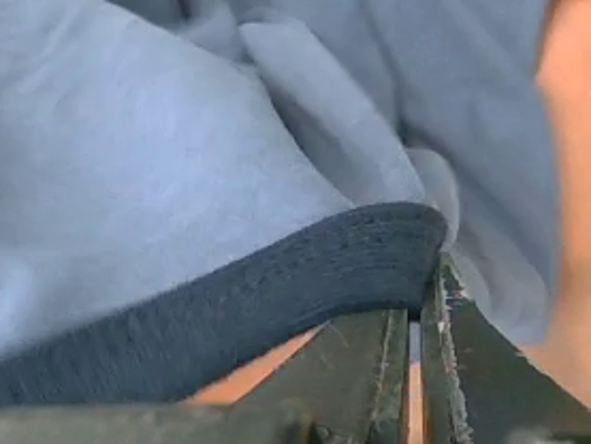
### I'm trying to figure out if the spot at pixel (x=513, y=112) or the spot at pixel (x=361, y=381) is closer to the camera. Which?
the spot at pixel (x=361, y=381)

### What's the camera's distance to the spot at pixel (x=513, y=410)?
7.9cm

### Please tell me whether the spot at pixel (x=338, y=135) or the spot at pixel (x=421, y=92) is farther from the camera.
the spot at pixel (x=421, y=92)

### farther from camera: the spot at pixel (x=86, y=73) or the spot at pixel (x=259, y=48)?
the spot at pixel (x=259, y=48)

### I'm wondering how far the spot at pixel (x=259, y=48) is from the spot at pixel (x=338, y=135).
5.1cm

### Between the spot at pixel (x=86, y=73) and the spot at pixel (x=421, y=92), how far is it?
15.6cm

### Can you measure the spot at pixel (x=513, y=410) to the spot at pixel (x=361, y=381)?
1.7cm

